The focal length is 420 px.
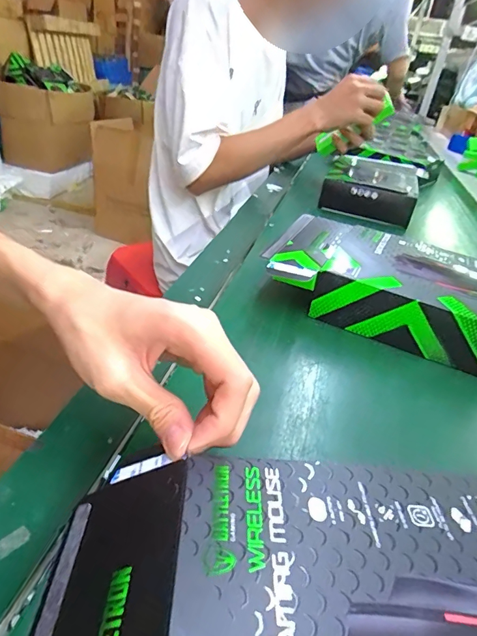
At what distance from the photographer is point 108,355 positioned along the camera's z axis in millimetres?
220

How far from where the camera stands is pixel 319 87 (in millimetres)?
1774

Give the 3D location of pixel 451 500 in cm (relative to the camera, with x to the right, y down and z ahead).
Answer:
(10.0, 8.5, 19.8)

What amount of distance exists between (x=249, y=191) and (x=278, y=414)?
803mm

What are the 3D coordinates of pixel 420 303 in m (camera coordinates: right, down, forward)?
(0.162, -0.012, 0.377)

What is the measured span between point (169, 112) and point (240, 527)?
74.9cm

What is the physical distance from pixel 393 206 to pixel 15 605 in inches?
27.64

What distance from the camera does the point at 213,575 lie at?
158 mm

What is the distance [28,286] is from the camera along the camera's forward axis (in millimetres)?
250

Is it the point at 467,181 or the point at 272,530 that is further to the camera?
the point at 467,181

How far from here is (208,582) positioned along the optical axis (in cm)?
15.5

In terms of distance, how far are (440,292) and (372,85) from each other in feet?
1.70

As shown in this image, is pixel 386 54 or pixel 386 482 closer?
pixel 386 482

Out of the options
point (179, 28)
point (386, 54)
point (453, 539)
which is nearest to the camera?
point (453, 539)

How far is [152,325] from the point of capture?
215 millimetres

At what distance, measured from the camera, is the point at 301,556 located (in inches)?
6.60

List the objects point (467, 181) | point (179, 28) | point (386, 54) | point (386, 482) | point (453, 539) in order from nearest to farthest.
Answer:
1. point (453, 539)
2. point (386, 482)
3. point (179, 28)
4. point (467, 181)
5. point (386, 54)

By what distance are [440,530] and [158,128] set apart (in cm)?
82.6

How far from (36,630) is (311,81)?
193.0 centimetres

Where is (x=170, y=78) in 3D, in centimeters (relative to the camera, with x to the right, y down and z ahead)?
(-11.6, -40.7, 72.0)

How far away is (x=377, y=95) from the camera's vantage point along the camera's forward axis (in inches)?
29.20

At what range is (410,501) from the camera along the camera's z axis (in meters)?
0.20

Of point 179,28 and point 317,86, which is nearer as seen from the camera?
point 179,28
